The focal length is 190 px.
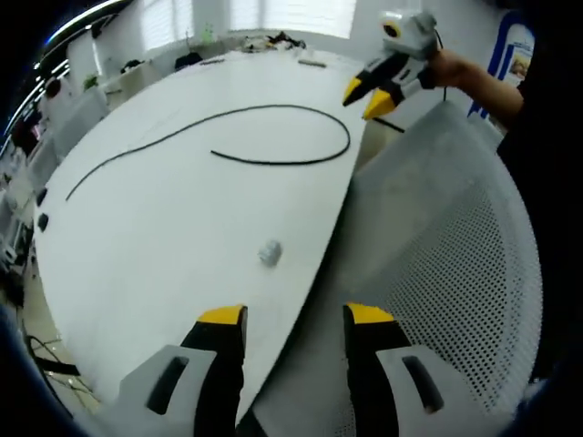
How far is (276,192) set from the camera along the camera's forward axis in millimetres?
324

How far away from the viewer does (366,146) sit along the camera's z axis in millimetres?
1618

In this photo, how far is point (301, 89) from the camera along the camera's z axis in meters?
0.589

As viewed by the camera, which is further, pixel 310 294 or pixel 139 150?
pixel 139 150

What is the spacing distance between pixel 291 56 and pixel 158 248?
1.372 m

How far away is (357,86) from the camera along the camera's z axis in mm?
211

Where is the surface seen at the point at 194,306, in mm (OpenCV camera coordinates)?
(-132, 113, 212)

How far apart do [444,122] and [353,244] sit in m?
0.226

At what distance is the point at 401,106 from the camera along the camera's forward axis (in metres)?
1.739

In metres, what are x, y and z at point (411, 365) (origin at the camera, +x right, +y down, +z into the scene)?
(0.045, 0.056, 0.048)

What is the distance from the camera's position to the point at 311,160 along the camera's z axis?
0.374m

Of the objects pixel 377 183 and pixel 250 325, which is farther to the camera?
pixel 377 183

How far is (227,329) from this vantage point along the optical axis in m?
0.075

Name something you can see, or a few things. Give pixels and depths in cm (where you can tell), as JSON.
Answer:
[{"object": "mesh chair", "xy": [437, 228]}, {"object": "small pale gland", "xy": [270, 253], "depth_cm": 26.1}]

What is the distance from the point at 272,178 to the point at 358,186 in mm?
157

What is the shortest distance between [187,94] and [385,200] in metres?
0.762

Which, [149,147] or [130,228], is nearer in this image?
[130,228]

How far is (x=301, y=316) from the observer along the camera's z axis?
0.786 feet
